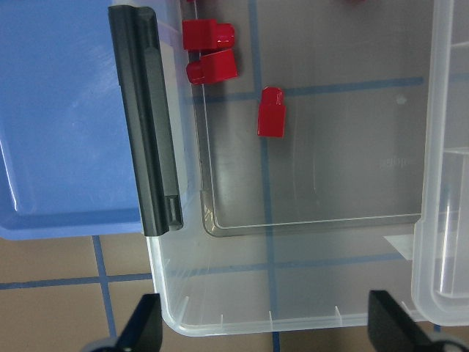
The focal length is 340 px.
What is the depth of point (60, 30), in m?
0.419
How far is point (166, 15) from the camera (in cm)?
36.3
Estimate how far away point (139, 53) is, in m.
0.258
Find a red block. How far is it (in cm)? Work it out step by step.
Location: (272, 110)
Endpoints: (270, 137), (273, 87)
Size in pixels = sqrt((273 - 270)^2 + (137 - 87)^2) = 50 px
True size ≈ 6.0 cm
Distance from the camera = focal length * true size / size in pixels = 340 * 6.0 / 50 = 40.8 cm
